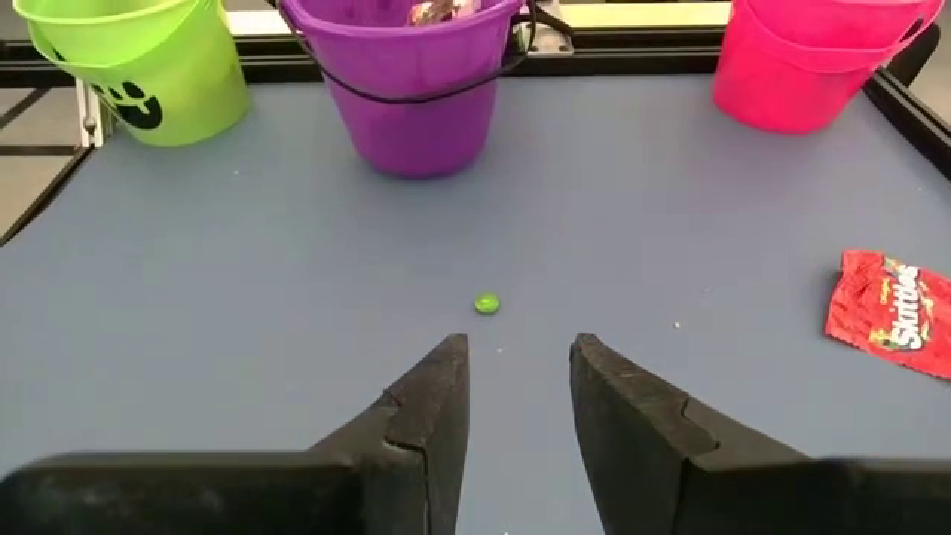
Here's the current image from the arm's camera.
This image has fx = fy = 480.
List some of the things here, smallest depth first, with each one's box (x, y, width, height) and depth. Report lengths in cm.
- purple bucket: [281, 0, 241, 178]; 27.9 cm
- red Skittles packet: [826, 250, 125, 129]; 29.1 cm
- green candy: [474, 293, 27, 22]; 30.6 cm
- green bucket: [27, 0, 223, 146]; 39.3 cm
- pink bucket: [713, 0, 228, 134]; 39.8 cm

